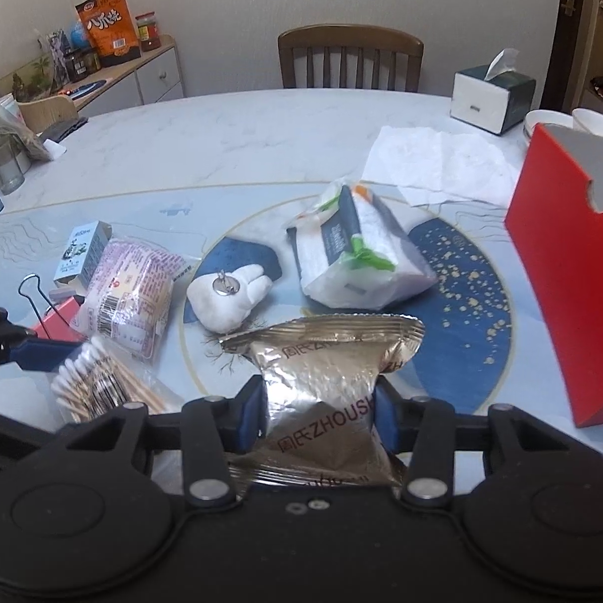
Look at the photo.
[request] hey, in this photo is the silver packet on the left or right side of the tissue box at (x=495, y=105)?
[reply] left
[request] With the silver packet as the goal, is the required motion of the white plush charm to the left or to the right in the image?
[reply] right
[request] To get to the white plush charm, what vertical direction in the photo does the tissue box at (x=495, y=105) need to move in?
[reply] down
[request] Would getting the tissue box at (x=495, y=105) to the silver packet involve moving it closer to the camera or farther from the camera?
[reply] closer
